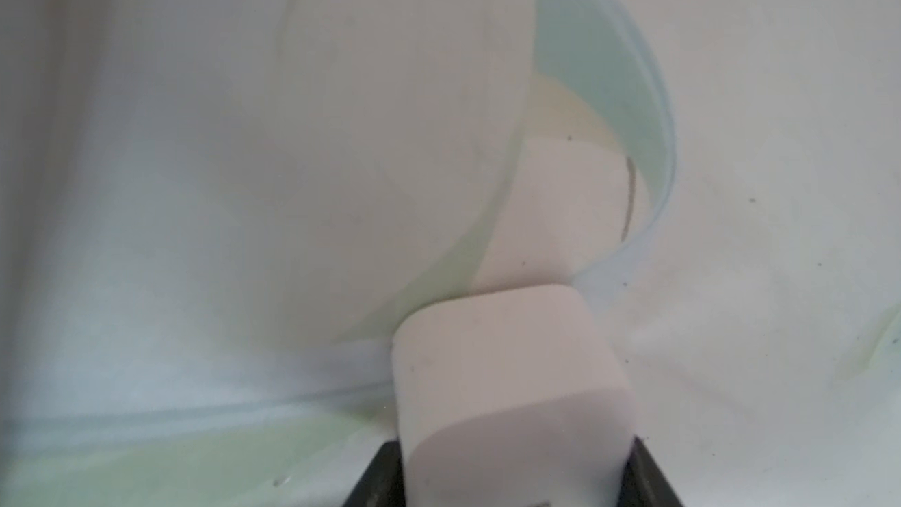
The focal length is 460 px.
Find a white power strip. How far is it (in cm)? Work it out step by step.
Position in the image: (510, 384)
Opposite edges: (404, 472), (629, 452)
Apparent size = sqrt((629 - 404)^2 + (472 - 452)^2) = 226 px
Real size: about 3.8 cm
Distance = focal length * real size / apparent size = 460 * 3.8 / 226 = 7.7 cm
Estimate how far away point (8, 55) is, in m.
0.05
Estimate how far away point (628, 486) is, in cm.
8.3
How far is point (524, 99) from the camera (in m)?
0.08
